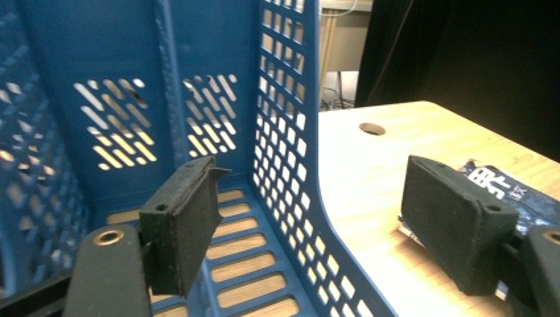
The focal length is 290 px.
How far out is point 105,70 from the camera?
0.222m

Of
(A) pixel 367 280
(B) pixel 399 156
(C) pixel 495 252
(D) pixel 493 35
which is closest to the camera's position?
(C) pixel 495 252

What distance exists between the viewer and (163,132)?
267 millimetres

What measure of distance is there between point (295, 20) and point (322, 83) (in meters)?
1.634

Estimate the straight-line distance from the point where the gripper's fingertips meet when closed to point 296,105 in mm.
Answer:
101

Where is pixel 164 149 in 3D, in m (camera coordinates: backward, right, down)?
(-0.276, -0.112, -0.008)

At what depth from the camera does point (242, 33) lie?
0.819ft

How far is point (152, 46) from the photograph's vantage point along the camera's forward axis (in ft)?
0.744

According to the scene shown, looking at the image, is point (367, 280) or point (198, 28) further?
point (198, 28)

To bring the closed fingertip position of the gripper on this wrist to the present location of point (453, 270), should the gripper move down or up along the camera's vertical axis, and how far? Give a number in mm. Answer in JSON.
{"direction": "down", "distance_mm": 23}

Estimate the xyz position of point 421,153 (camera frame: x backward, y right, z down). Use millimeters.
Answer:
(-462, 230, -6)

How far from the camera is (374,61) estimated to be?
1.491 m

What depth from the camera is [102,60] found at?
0.218 meters

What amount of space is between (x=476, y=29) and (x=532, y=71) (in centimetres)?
31.9

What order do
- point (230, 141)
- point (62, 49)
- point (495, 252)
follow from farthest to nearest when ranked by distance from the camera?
point (230, 141)
point (62, 49)
point (495, 252)

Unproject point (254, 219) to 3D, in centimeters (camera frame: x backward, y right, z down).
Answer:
(-30.1, -2.7, 6.5)

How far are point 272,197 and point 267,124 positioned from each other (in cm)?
7.0

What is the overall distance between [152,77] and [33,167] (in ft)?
0.352

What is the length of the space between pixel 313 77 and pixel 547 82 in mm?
1350

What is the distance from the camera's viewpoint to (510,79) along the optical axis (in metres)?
1.195

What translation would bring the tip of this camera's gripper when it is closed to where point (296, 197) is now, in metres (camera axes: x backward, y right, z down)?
(-0.116, 0.003, 0.025)

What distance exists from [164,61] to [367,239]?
9.91 inches

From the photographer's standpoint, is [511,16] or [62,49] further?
[511,16]

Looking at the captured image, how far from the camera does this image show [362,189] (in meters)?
0.369

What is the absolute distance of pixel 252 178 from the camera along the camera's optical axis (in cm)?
32.4

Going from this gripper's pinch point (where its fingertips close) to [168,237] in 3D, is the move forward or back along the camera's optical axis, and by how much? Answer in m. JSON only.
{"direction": "back", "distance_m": 0.044}
